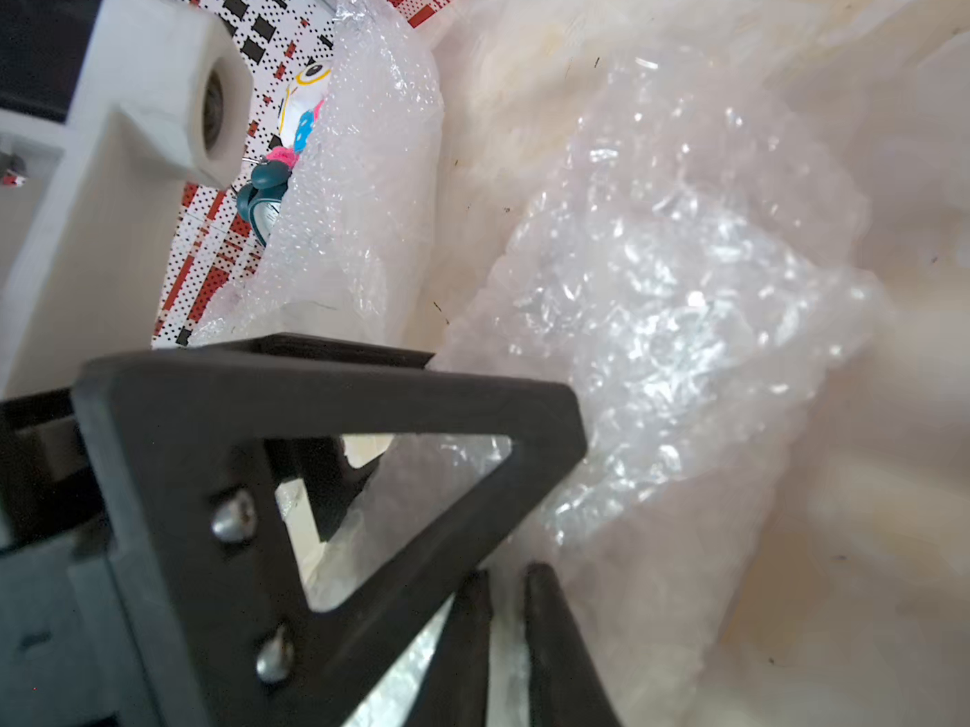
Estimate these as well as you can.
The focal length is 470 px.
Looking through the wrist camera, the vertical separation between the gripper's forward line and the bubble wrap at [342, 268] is 0.1 in up.
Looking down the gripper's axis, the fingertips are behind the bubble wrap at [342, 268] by 7.9 in.
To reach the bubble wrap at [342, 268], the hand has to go left.
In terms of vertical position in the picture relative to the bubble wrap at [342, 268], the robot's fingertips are further down.
